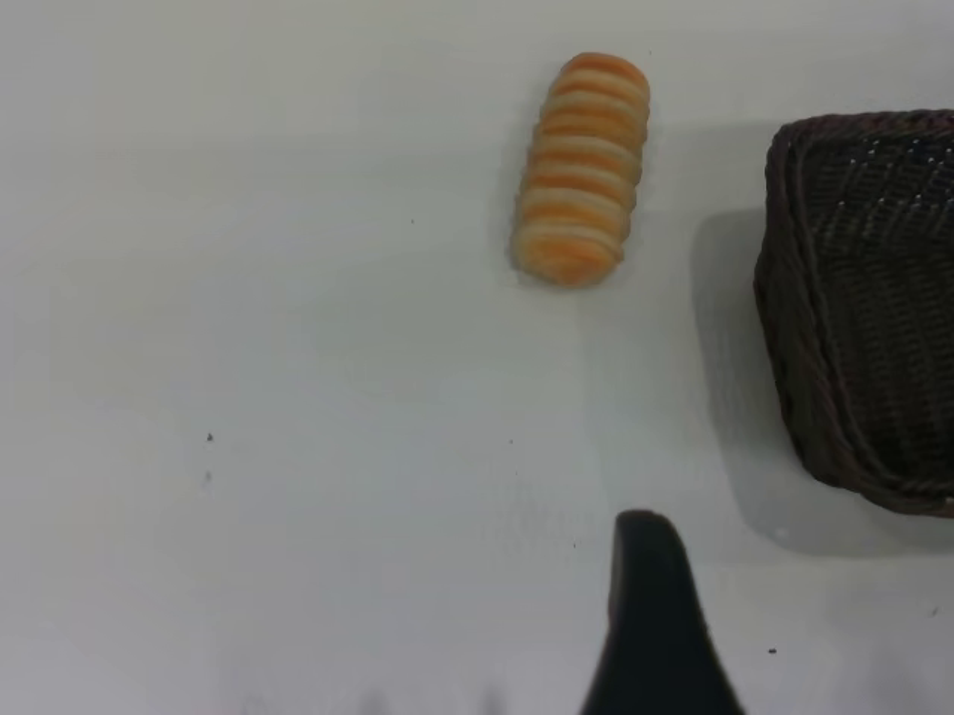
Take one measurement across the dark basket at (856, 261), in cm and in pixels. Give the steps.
True span: about 18.1 cm
Edge pixels: (854, 116), (854, 489)
Apparent span = 489 - 116 = 373 px
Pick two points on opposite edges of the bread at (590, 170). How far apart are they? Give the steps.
True span: about 6.3 cm
Edge pixels: (529, 158), (638, 181)
Apparent span = sqrt((638 - 529)^2 + (181 - 158)^2) = 111 px
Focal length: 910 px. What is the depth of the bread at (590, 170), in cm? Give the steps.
Depth = focal length * true span / apparent span = 910 * 6.3 / 111 = 51.6 cm
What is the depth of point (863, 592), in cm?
46.8
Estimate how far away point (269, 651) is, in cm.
43.4
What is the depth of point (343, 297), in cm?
50.5
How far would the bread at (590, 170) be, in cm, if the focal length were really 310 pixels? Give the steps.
Depth = focal length * true span / apparent span = 310 * 6.3 / 111 = 17.6 cm
